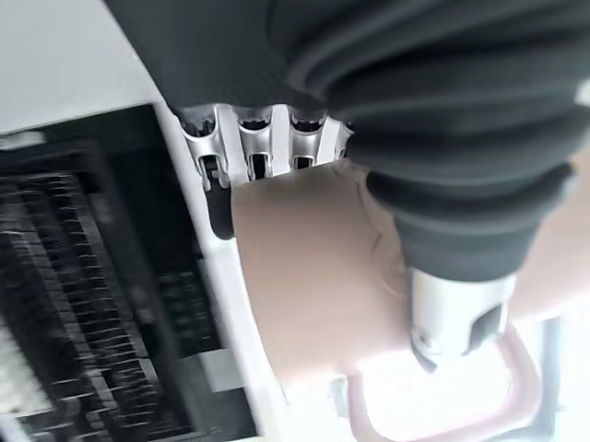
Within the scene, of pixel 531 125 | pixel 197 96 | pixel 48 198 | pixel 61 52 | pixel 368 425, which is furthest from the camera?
pixel 48 198

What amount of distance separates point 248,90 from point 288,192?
0.131ft

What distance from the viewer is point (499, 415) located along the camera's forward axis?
95 mm

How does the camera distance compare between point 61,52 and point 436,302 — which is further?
point 61,52

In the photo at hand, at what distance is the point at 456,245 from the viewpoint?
7.2 cm

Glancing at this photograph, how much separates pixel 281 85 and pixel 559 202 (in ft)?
0.226

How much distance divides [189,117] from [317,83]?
0.185ft

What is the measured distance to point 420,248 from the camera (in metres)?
0.077

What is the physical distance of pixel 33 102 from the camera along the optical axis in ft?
1.143

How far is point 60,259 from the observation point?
16.52 inches

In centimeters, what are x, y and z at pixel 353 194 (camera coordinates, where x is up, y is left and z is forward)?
(1.6, -1.9, 10.3)

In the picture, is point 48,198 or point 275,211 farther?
point 48,198

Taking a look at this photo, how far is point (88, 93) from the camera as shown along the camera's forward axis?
1.158 ft

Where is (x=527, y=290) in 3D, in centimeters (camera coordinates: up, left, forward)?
(-1.7, -7.7, 9.7)

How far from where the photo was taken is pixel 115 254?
1.389 feet

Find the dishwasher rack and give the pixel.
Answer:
(64,304)

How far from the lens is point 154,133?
36.6 centimetres

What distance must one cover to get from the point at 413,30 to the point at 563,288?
0.333ft
